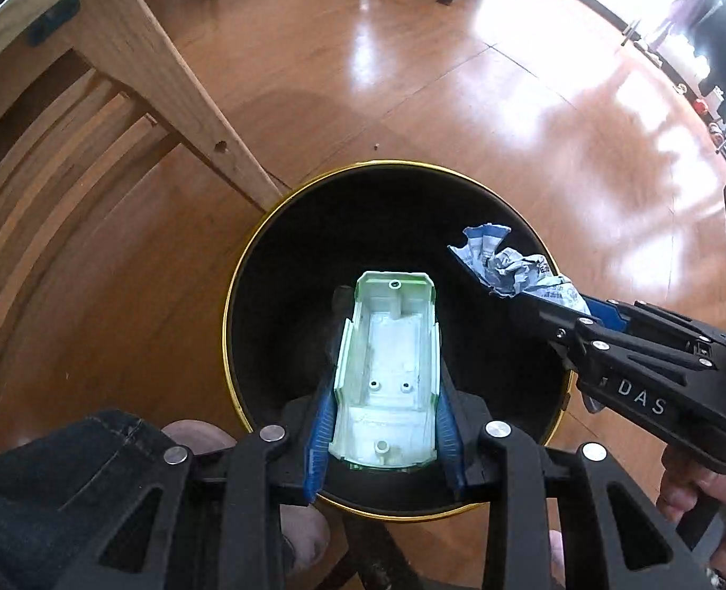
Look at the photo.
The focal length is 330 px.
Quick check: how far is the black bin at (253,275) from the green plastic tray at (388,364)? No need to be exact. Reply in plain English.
It comes to 129 millimetres.
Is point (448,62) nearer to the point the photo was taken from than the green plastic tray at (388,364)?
no
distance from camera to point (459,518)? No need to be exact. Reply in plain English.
That's 434 millimetres.
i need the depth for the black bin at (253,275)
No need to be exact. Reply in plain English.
I'd estimate 211 millimetres.
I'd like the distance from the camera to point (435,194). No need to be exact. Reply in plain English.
Point (435,194) sits about 242 millimetres away.
